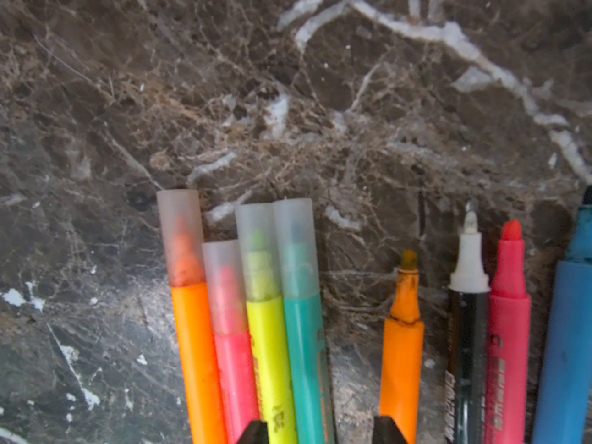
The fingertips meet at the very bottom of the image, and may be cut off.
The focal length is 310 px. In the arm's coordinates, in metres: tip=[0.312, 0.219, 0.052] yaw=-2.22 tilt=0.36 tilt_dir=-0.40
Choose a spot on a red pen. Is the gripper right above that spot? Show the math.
Red pen: pixel (509, 299)
Where the gripper would land: (328, 385)
Offset right in the image ≈ 0.066 m
Offset up in the image ≈ 0.035 m
Image right, in the arm's axes = (cos(yaw), sin(yaw)) = (cos(-2.22), sin(-2.22)) = (-0.605, -0.797)
Image up, in the arm's axes = (-sin(yaw), cos(yaw)) = (0.797, -0.605)
Move = offset right * image right + offset up * image up = 0.066 * (-0.605, -0.797) + 0.035 * (0.797, -0.605) = (-0.012, -0.074) m
Target = tip + move = (0.312, 0.219) + (-0.012, -0.074) = (0.300, 0.145) m
Distance to move = sqrt((-0.012)^2 + (-0.074)^2) = 0.075 m
Lined up (within 0.02 m)? 0.075 >= 0.02, so no
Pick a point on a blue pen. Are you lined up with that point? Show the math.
Blue pen: pixel (582, 270)
Where the gripper would land: (328, 385)
Offset right in the image ≈ 0.090 m
Offset up in the image ≈ 0.046 m
Image right, in the arm's axes = (cos(yaw), sin(yaw)) = (cos(-2.22), sin(-2.22)) = (-0.605, -0.797)
Image up, in the arm's axes = (-sin(yaw), cos(yaw)) = (0.797, -0.605)
Move = offset right * image right + offset up * image up = 0.090 * (-0.605, -0.797) + 0.046 * (0.797, -0.605) = (-0.018, -0.100) m
Target = tip + move = (0.312, 0.219) + (-0.018, -0.100) = (0.294, 0.119) m
Distance to move = sqrt((-0.018)^2 + (-0.100)^2) = 0.102 m
Lined up (within 0.02 m)? 0.102 >= 0.02, so no
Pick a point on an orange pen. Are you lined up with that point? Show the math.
Orange pen: pixel (179, 201)
Where the gripper would land: (328, 385)
Offset right in the image ≈ -0.058 m
Offset up in the image ≈ 0.069 m
Image right, in the arm's axes = (cos(yaw), sin(yaw)) = (cos(-2.22), sin(-2.22)) = (-0.605, -0.797)
Image up, in the arm's axes = (-sin(yaw), cos(yaw)) = (0.797, -0.605)
Move = offset right * image right + offset up * image up = -0.058 * (-0.605, -0.797) + 0.069 * (0.797, -0.605) = (0.090, 0.004) m
Target = tip + move = (0.312, 0.219) + (0.090, 0.004) = (0.402, 0.223) m
Distance to move = sqrt(0.090^2 + 0.004^2) = 0.090 m
Lined up (within 0.02 m)? 0.090 >= 0.02, so no
